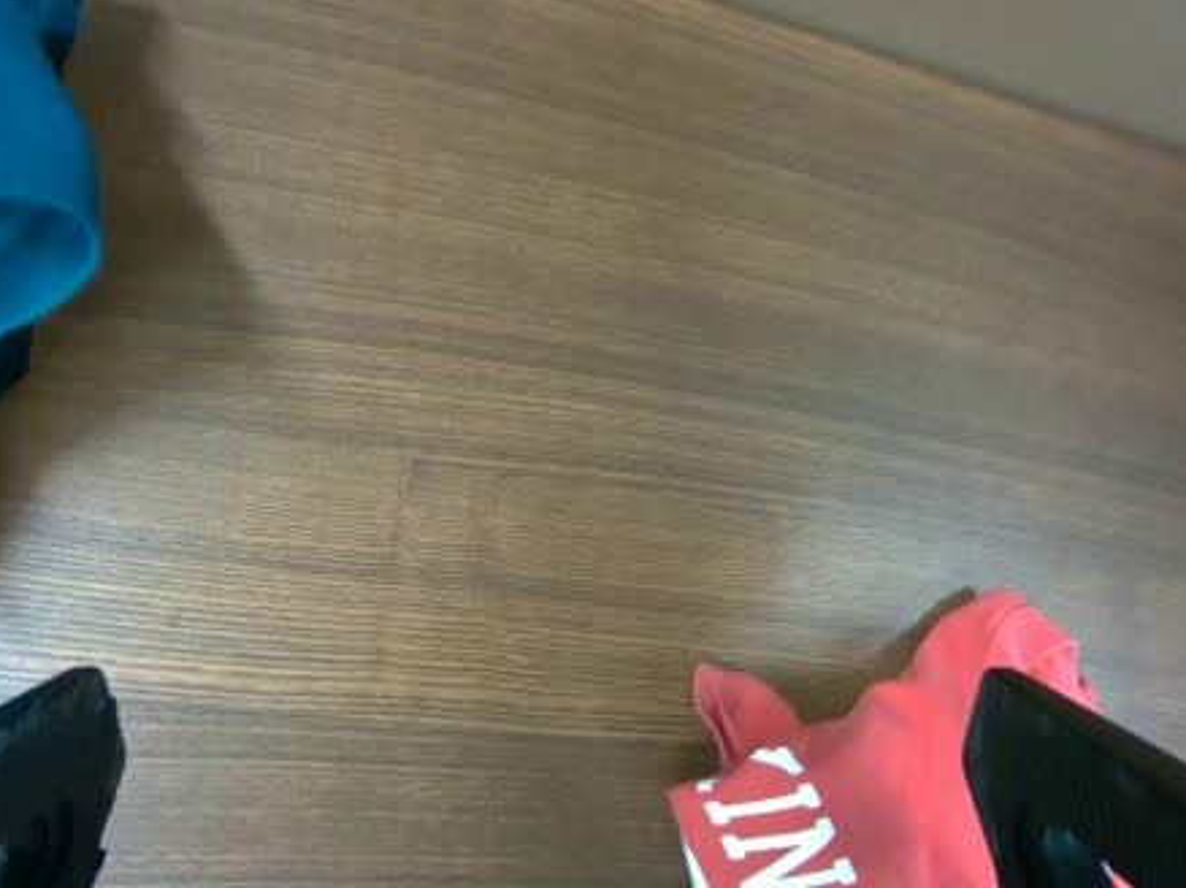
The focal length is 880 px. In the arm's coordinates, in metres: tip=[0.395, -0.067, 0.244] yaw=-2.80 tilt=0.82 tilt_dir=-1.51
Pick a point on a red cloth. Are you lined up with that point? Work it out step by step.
Red cloth: at (835, 805)
Going straight down, the gripper lands at: (349, 700)
Gap right in the picture ≈ 0.177 m
Gap up in the picture ≈ -0.035 m
Picture right, in the arm's axes = (cos(yaw), sin(yaw)) = (cos(-2.80), sin(-2.80)) = (-0.942, -0.335)
Picture up, in the arm's axes = (-sin(yaw), cos(yaw)) = (0.335, -0.942)
Move = gap right · picture right + gap up · picture up = 0.177 · (-0.942, -0.335) + (-0.035) · (0.335, -0.942) = (-0.178, -0.026) m
Target = tip + move = (0.395, -0.067) + (-0.178, -0.026) = (0.217, -0.093) m
Distance to move = √((-0.178)² + (-0.026)²) = 0.180 m
Lined up (within 0.02 m)? 0.180 ≥ 0.02, so no
